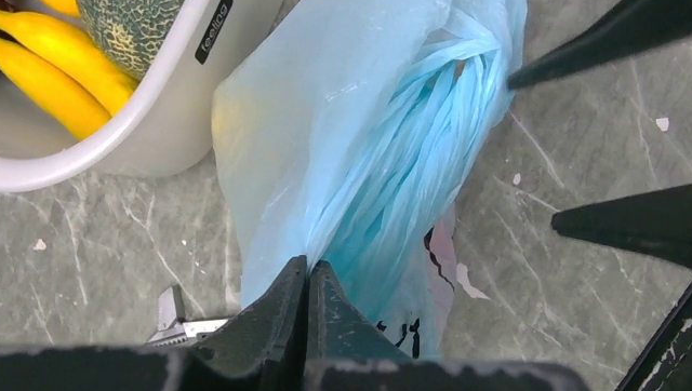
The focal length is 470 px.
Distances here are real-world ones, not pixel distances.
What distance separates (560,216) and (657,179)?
207 mm

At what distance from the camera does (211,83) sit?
31.4cm

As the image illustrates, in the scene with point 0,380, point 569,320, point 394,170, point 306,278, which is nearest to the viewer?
point 0,380

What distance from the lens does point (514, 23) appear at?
18.6cm

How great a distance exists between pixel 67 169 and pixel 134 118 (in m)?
0.043

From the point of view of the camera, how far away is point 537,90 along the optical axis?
352 millimetres

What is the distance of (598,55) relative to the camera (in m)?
0.133

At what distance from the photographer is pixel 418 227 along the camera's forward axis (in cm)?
16.1

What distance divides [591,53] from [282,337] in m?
0.115

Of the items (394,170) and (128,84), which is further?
(128,84)

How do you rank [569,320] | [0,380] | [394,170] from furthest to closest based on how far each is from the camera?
[569,320] → [394,170] → [0,380]

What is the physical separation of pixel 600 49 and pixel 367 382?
131 mm

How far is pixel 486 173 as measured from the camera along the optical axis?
349 mm

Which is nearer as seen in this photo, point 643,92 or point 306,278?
point 306,278

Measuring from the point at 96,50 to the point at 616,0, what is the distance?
1.314ft

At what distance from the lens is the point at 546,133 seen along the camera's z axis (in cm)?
34.7

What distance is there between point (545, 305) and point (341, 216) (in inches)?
9.63

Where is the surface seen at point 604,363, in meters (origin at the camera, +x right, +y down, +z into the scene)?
(0.179, 0.116, 0.321)

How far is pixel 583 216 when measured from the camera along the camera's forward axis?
17.1cm

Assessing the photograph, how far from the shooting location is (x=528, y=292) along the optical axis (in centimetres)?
33.4

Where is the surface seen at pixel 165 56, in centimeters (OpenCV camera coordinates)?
(-9.3, -7.2, 24.0)

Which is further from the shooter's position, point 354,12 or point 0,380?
point 354,12

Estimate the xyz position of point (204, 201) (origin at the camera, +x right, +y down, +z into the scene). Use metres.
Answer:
(-0.115, 0.005, 0.377)
